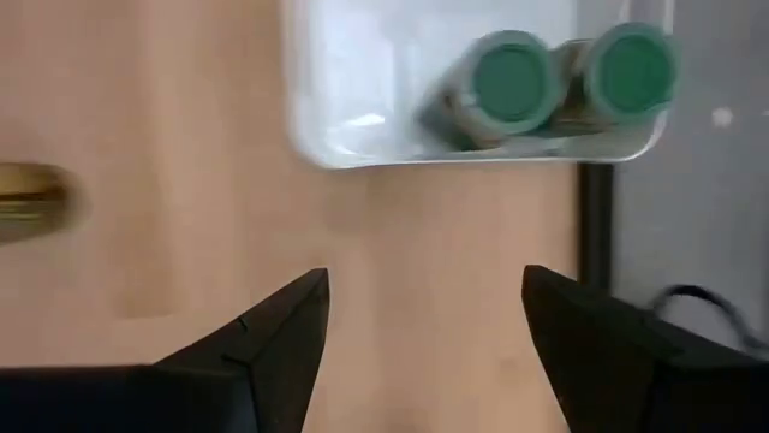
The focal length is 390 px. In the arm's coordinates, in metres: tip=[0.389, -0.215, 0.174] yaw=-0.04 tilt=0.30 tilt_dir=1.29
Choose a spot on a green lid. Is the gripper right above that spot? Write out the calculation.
Green lid: pixel (631, 72)
Where the gripper would land: (382, 225)
Error right in the picture ≈ 0.102 m
Error up in the picture ≈ 0.078 m
Picture right, in the arm's axes = (cos(yaw), sin(yaw)) = (cos(-0.04), sin(-0.04)) = (0.999, -0.040)
Picture up, in the arm's axes = (-sin(yaw), cos(yaw)) = (0.040, 0.999)
Move = error right · picture right + error up · picture up = 0.102 · (0.999, -0.040) + 0.078 · (0.040, 0.999) = (0.105, 0.074) m
Target = tip + move = (0.389, -0.215) + (0.105, 0.074) = (0.494, -0.141) m
Length of the move = √(0.105² + 0.074²) = 0.128 m
Lined up (within 0.02 m)? 0.128 ≥ 0.02, so no
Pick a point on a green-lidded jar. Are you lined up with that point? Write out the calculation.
Green-lidded jar: pixel (506, 88)
Where the gripper would land: (382, 225)
Error right in the picture ≈ 0.046 m
Error up in the picture ≈ 0.070 m
Picture right, in the arm's axes = (cos(yaw), sin(yaw)) = (cos(-0.04), sin(-0.04)) = (0.999, -0.040)
Picture up, in the arm's axes = (-sin(yaw), cos(yaw)) = (0.040, 0.999)
Move = error right · picture right + error up · picture up = 0.046 · (0.999, -0.040) + 0.070 · (0.040, 0.999) = (0.049, 0.068) m
Target = tip + move = (0.389, -0.215) + (0.049, 0.068) = (0.438, -0.147) m
Length of the move = √(0.049² + 0.068²) = 0.084 m
Lined up (within 0.02 m)? 0.084 ≥ 0.02, so no
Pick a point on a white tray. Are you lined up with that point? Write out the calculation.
White tray: pixel (373, 49)
Where the gripper would land: (382, 225)
Error right in the picture ≈ -0.007 m
Error up in the picture ≈ 0.122 m
Picture right, in the arm's axes = (cos(yaw), sin(yaw)) = (cos(-0.04), sin(-0.04)) = (0.999, -0.040)
Picture up, in the arm's axes = (-sin(yaw), cos(yaw)) = (0.040, 0.999)
Move = error right · picture right + error up · picture up = -0.007 · (0.999, -0.040) + 0.122 · (0.040, 0.999) = (-0.002, 0.122) m
Target = tip + move = (0.389, -0.215) + (-0.002, 0.122) = (0.387, -0.093) m
Length of the move = √((-0.002)² + 0.122²) = 0.122 m
Lined up (within 0.02 m)? 0.122 ≥ 0.02, so no
